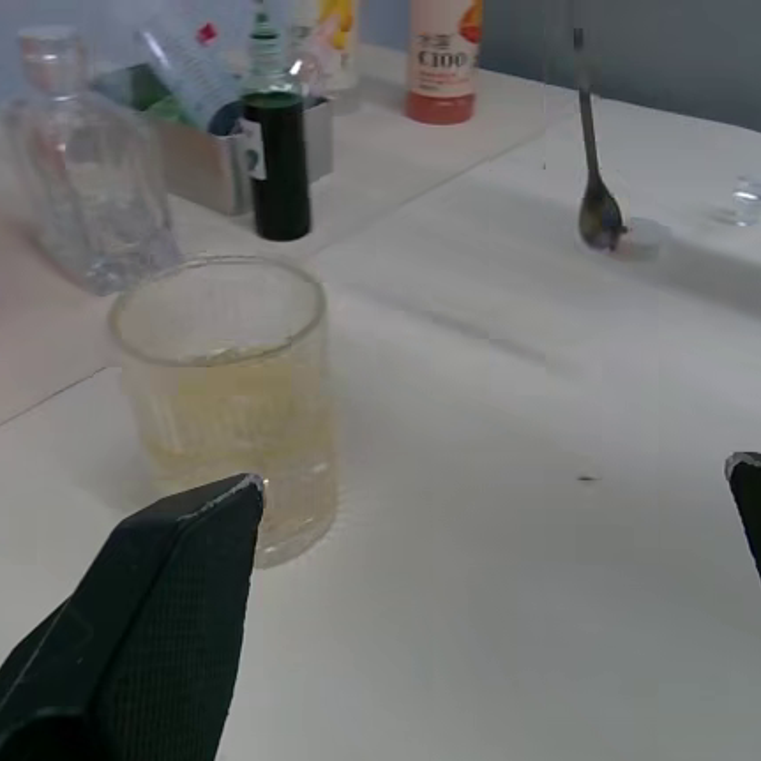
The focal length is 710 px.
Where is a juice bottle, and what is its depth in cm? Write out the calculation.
Pixel: (445, 30)
Opposite edges: (411, 60), (478, 63)
Apparent size = sqrt((478 - 411)^2 + (63 - 60)^2) = 67 px
Real size: about 5.9 cm
Depth = focal length * real size / apparent size = 710 * 5.9 / 67 = 62.5 cm
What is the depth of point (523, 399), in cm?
34.0
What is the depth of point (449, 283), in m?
0.422
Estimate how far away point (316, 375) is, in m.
0.239
